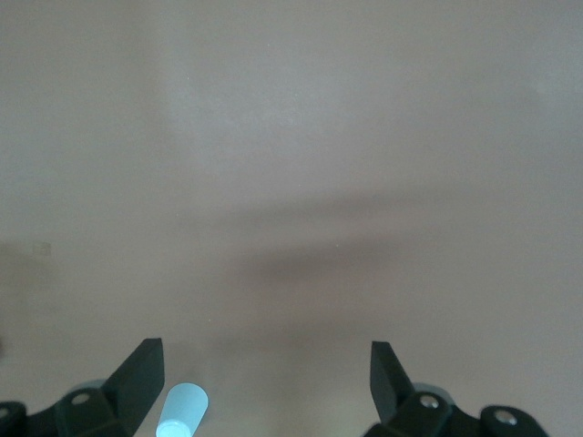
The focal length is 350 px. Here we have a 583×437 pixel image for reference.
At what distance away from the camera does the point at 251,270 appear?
23.45 inches

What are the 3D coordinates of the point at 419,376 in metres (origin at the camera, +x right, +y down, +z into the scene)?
(0.228, 0.285, 0.636)

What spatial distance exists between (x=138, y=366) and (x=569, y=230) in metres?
0.69

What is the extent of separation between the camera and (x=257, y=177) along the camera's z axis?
0.56 m

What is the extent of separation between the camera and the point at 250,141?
21.80 inches

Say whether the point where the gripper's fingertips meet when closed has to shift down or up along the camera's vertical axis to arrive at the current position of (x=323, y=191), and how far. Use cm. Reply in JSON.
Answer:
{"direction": "up", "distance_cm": 10.5}

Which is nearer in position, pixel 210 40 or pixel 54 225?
pixel 210 40

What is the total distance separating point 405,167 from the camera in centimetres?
56.4

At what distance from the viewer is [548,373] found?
0.64 meters

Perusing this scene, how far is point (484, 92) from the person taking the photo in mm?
542

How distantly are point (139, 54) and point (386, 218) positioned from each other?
0.46m

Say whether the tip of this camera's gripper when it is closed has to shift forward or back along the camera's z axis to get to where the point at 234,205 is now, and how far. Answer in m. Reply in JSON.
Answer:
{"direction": "forward", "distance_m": 0.410}

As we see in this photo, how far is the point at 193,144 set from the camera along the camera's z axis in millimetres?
554

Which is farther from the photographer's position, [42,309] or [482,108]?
[42,309]

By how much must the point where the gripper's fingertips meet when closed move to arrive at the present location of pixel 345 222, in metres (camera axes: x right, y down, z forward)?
(0.096, -0.055, 0.417)

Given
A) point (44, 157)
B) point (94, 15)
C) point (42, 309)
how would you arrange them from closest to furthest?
point (94, 15) → point (44, 157) → point (42, 309)

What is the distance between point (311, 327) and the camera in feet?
2.02

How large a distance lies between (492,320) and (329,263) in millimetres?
310

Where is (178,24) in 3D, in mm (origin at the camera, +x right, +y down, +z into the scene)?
(-172, -291, 519)

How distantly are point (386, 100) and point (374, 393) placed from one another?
1.595 feet

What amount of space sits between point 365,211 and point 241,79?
284mm

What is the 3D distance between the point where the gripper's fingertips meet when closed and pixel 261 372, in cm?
51.8

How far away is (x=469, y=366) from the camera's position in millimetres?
633

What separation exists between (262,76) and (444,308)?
489 millimetres

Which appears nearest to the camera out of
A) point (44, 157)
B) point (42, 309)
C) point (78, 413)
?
point (78, 413)

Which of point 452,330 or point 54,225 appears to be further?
point 452,330

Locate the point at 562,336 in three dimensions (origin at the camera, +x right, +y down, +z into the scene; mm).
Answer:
(480, 208, 624)
